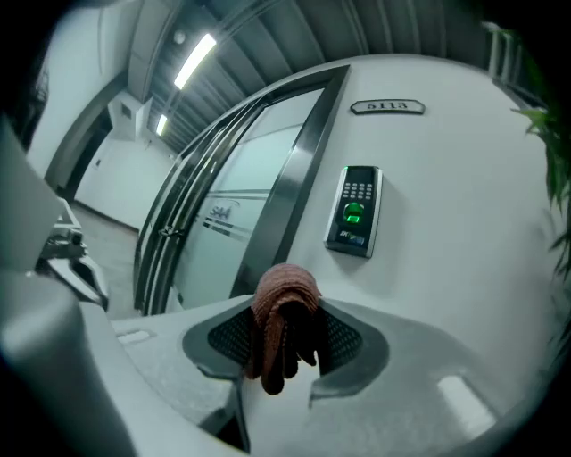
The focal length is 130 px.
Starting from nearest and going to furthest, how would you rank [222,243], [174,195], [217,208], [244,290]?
[244,290] < [222,243] < [217,208] < [174,195]

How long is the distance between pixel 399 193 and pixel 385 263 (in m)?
0.15

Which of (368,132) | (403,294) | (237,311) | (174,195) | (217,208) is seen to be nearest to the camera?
(237,311)

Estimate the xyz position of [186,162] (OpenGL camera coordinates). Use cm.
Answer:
(-121.4, 80.7, -132.7)

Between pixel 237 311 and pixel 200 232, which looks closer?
pixel 237 311

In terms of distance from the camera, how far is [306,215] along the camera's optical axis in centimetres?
31.3

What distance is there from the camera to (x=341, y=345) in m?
0.06

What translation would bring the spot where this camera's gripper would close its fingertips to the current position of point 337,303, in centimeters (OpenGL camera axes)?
(4.3, 0.0, 2.3)

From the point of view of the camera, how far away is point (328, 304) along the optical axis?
8.4 centimetres

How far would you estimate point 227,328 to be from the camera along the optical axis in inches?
2.45

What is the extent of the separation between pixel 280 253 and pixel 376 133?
16.76 inches

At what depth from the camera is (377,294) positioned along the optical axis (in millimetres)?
185

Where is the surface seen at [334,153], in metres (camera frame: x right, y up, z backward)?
(0.136, 0.215, -0.345)

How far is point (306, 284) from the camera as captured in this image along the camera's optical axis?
8.8cm

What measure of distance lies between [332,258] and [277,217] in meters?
0.15

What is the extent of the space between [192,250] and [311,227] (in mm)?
677

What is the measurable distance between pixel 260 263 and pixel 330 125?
0.48 metres

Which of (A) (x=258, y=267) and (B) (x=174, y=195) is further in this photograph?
(B) (x=174, y=195)

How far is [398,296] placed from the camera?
0.17m

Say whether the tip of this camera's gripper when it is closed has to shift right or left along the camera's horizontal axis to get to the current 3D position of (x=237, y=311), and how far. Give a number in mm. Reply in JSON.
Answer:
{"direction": "left", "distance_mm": 24}

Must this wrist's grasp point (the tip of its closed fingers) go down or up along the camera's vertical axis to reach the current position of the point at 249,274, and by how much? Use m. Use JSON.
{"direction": "down", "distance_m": 0.049}

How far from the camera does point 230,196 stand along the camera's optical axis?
2.067 feet

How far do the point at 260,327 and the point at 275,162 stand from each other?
0.60 m

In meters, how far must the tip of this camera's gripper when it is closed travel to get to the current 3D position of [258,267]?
0.18

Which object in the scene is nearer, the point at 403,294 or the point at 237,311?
the point at 237,311

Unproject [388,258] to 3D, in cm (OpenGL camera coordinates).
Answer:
(17.5, -5.2, -19.7)

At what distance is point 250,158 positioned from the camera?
0.69 m
